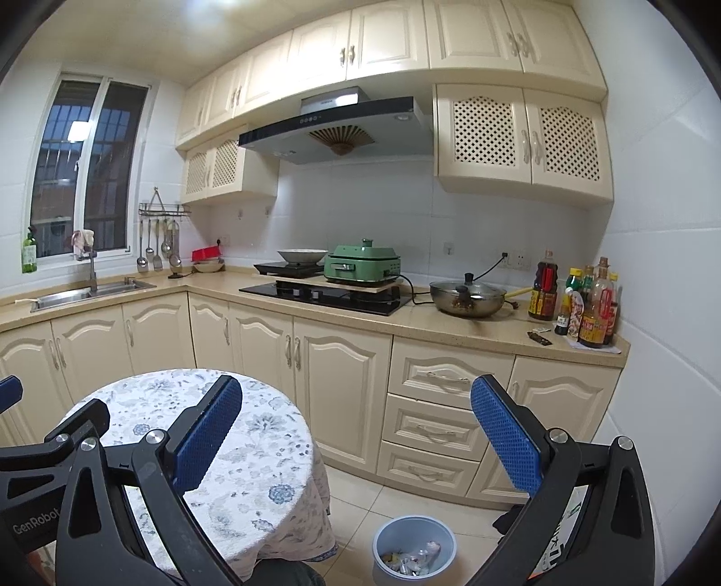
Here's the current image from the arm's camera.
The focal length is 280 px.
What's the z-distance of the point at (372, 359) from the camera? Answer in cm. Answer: 90.4 cm
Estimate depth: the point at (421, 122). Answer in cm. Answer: 88.3 cm
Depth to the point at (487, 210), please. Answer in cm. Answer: 114.2 cm
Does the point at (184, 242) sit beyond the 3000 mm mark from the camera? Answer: nope
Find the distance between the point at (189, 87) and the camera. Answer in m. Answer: 1.343 m
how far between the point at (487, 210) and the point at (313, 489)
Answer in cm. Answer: 125.8 cm
